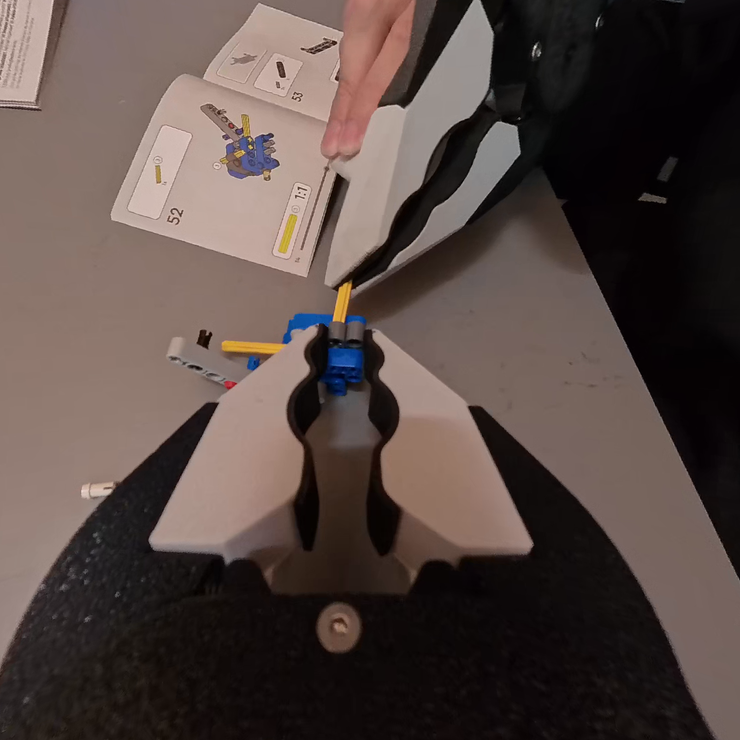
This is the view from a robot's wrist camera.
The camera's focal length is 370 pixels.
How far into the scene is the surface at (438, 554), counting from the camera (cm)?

6.5 centimetres

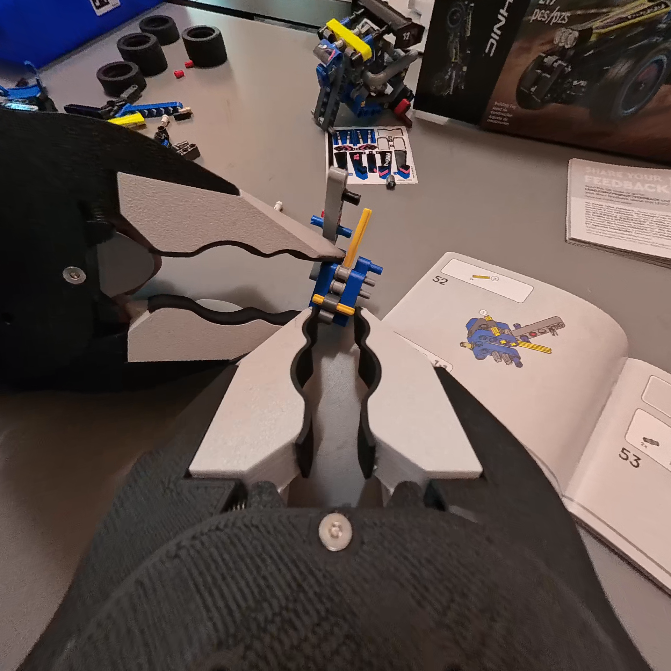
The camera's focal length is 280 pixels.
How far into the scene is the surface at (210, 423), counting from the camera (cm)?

7.4 centimetres

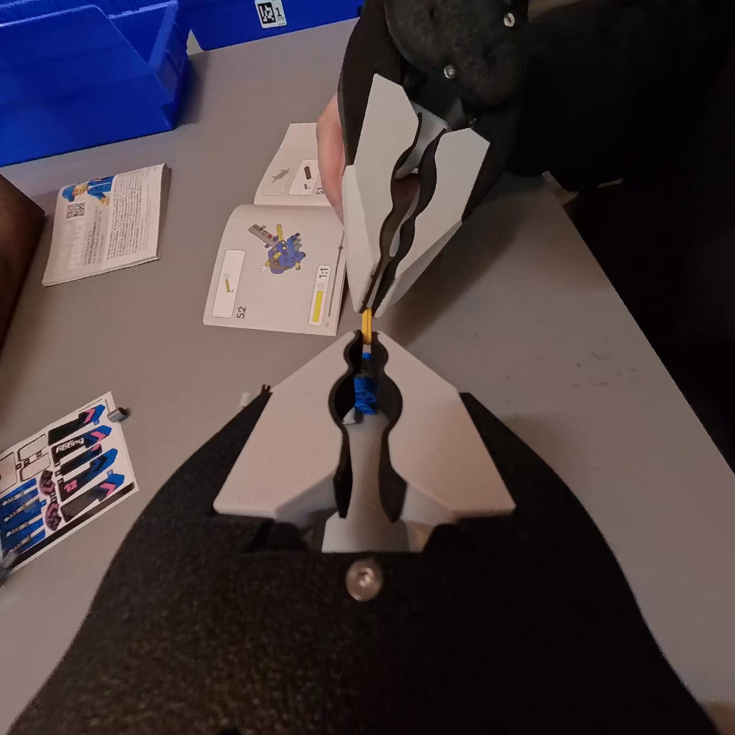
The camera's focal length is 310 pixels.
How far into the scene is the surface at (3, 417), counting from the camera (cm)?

21.7 centimetres

